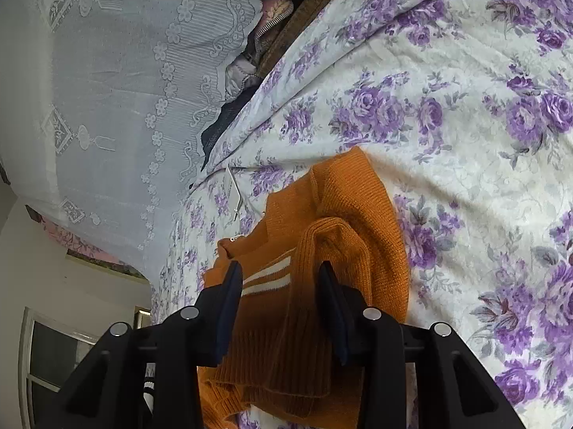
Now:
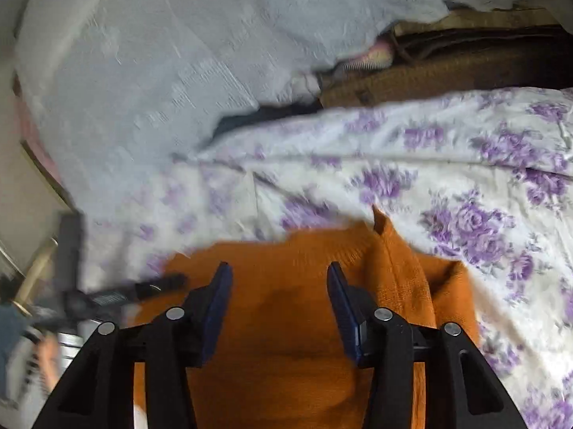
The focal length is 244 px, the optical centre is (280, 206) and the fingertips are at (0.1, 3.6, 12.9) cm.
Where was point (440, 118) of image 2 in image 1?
[317, 33]
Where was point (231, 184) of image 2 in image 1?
[223, 183]
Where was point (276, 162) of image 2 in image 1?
[239, 147]
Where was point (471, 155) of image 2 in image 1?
[340, 46]
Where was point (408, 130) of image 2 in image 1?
[297, 62]
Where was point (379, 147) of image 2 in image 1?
[282, 92]
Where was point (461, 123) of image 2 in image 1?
[332, 24]
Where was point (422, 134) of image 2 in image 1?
[305, 59]
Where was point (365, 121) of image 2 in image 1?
[272, 76]
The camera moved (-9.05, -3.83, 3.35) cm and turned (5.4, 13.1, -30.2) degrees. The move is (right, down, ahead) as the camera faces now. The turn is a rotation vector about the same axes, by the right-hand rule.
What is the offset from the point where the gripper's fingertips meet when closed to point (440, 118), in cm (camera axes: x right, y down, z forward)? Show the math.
In image 1: (317, 33)
Lens distortion: too large to triangulate
Depth by eye ≈ 19.3 cm
Right of the camera ≈ 15.9 cm
Down from the camera ≈ -8.8 cm
Offset = (right, down, depth) − fingertips = (15.9, -8.8, 19.3) − (0.1, 3.6, 12.9) = (15.8, -12.4, 6.4) cm
Would the fingertips close on that exact spot? no
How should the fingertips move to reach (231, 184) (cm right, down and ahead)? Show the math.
In image 1: (223, 183)
Lens distortion: small
Without the rotation = (223, 183) rotated by (-5.4, -13.1, 30.2) degrees = (179, 162)
Parallax in x = 179 − 231 = -52 px
Pixels from centre = 179 − 280 = -101 px
Depth = (focal length × move right − pixels from centre × move ahead) / parallax = (244 × (-9.05) − (-101) × 3.35) / (-52) = (-2208.2 − (-338.35)) / (-52) = -1869.85 / (-52) = 36.0 cm
Right of the camera ≈ -7.3 cm
Down from the camera ≈ -3.4 cm
Offset = (right, down, depth) − fingertips = (-7.3, -3.4, 36.0) − (0.1, 3.6, 12.9) = (-7.4, -7.0, 23.1) cm
Would the fingertips close on that exact spot? no
